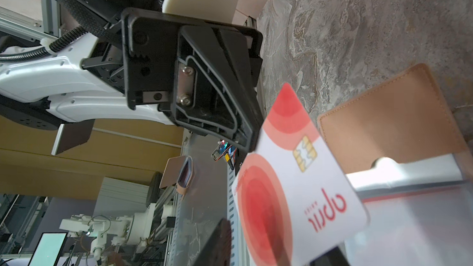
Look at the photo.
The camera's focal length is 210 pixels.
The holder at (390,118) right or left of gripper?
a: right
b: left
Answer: a: right
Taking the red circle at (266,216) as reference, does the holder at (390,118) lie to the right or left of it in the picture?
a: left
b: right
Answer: b: right
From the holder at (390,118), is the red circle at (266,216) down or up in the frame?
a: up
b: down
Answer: b: down
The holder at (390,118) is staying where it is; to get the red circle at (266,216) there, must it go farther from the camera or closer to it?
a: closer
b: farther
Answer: b: farther
